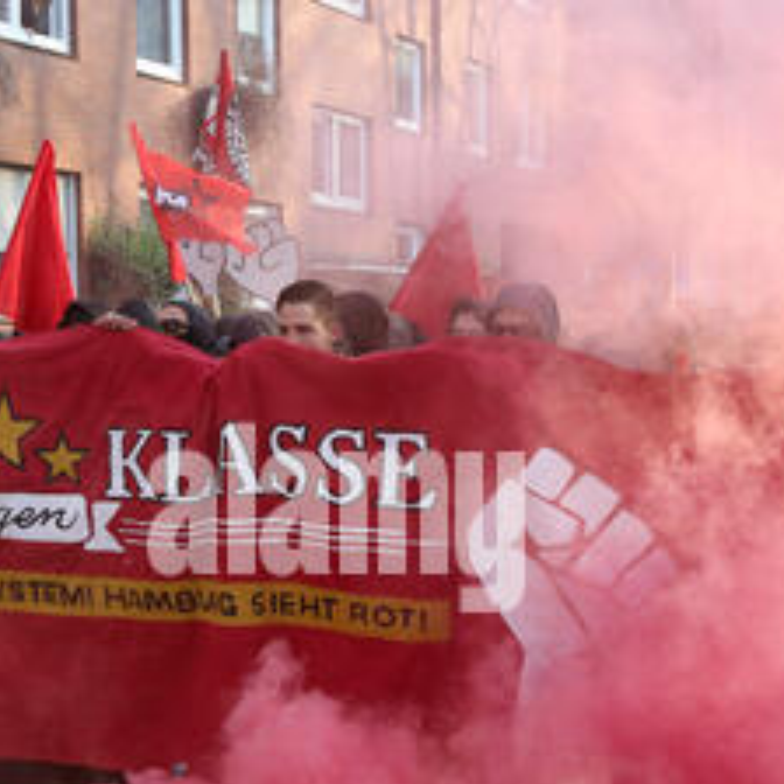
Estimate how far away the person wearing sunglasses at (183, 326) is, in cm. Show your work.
Edges: (157, 311), (216, 340)
Real size ≈ 29.2 cm
Size in pixels = √((216 - 157)² + (340 - 311)²) = 66 px
Focal length ≈ 1520 px
Depth = focal length × real size / size in pixels = 1520 × 29.2 / 66 = 672.5 cm
